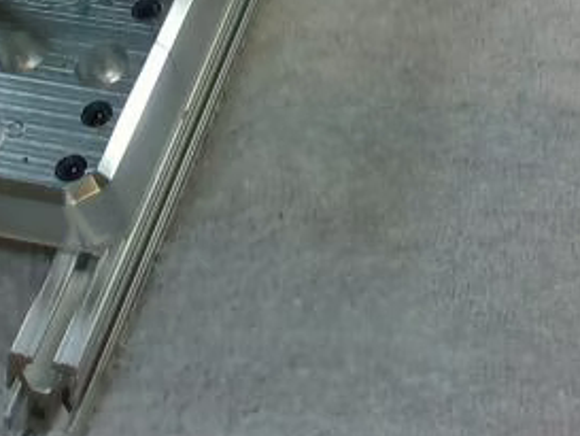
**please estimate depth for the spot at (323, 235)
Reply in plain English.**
Its depth is about 44.8 centimetres.

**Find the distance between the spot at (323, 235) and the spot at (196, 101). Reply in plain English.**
Looks like 6.8 centimetres.

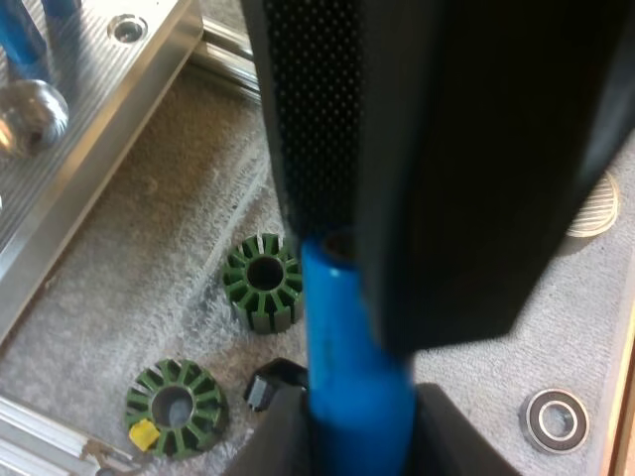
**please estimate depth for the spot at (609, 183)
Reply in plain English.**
Its depth is about 30.9 centimetres.

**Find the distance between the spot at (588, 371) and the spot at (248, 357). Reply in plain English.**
Looks like 16.7 centimetres.

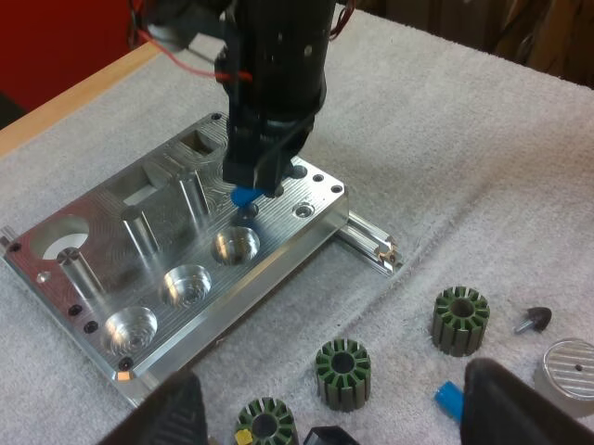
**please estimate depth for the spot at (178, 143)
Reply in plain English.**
Its depth is about 52.5 centimetres.

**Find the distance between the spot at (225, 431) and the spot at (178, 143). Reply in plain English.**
Looks like 26.3 centimetres.

